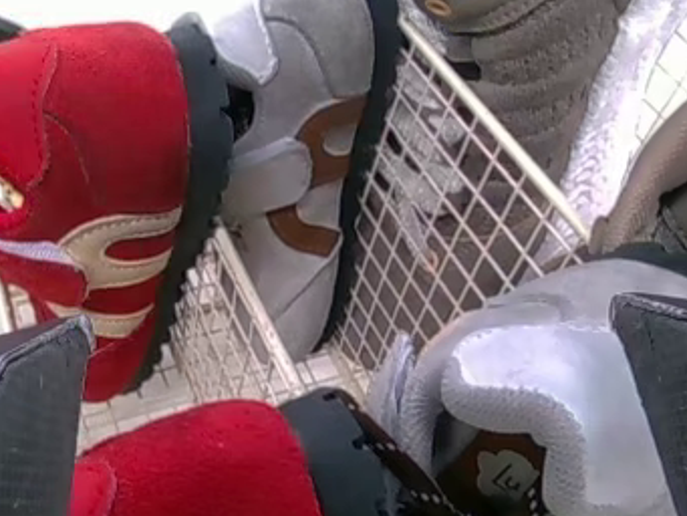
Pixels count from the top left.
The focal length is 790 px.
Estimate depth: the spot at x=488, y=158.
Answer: 9.9 inches
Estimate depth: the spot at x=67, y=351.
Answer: 3.7 inches
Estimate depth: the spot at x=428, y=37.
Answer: 10.0 inches
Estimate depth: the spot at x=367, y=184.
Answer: 11.2 inches
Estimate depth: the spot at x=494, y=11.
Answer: 8.8 inches
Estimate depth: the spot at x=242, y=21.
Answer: 9.0 inches
